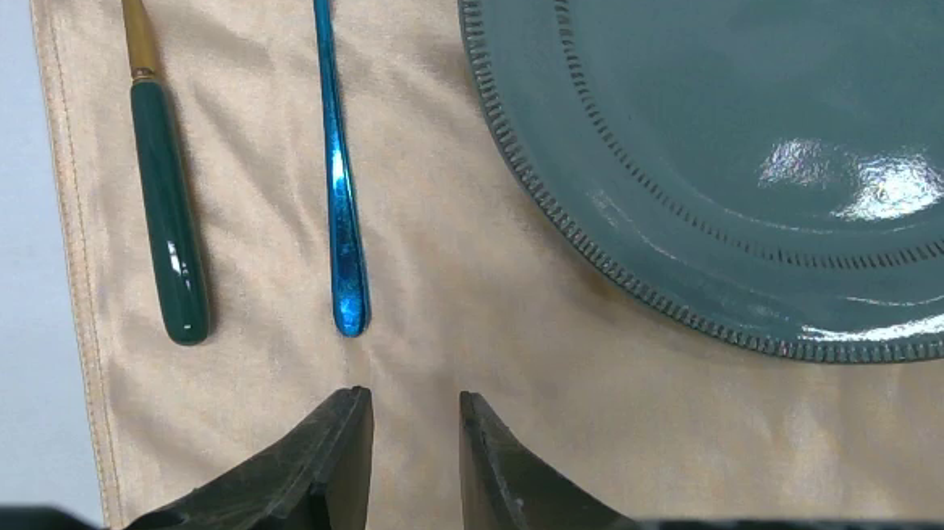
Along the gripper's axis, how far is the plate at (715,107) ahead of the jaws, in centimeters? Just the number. 8.3
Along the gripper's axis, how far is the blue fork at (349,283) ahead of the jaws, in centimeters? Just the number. 5.5
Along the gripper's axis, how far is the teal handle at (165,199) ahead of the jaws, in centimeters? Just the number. 6.9
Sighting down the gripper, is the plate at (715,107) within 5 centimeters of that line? no
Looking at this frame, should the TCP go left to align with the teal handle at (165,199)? yes
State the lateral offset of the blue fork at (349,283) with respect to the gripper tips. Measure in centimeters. left by 2.2
